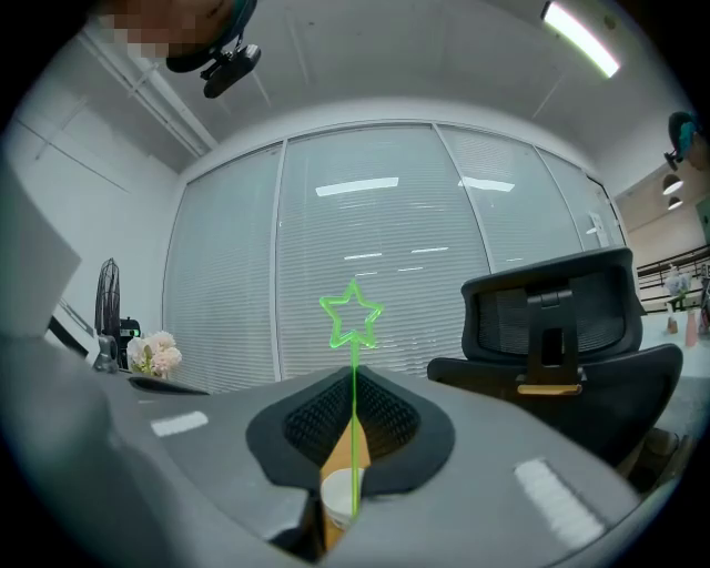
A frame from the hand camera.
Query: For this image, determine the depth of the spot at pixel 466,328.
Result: The estimated depth of the spot at pixel 466,328 from the camera is 303 millimeters.
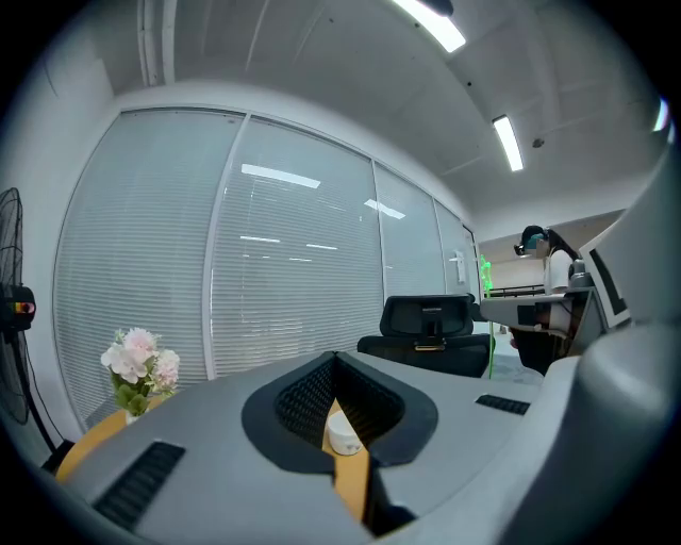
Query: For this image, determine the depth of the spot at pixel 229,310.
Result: The estimated depth of the spot at pixel 229,310 from the camera is 681 millimeters.
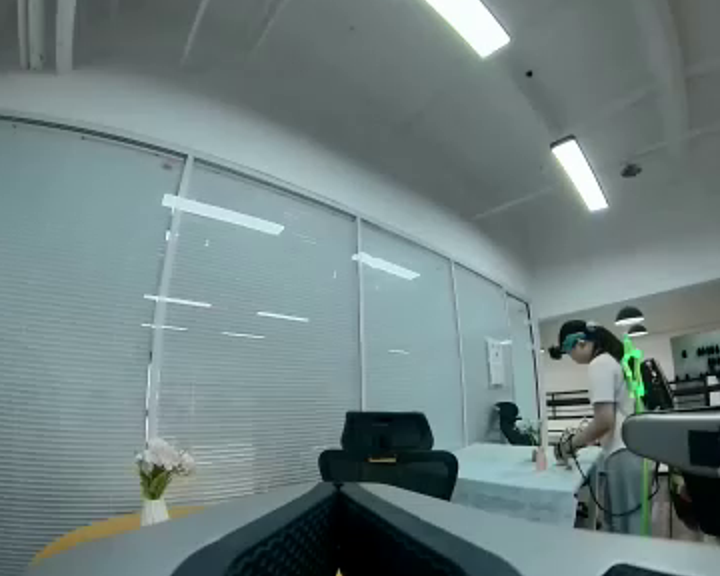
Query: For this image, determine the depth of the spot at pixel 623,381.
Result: The estimated depth of the spot at pixel 623,381 from the camera is 1184 millimeters.
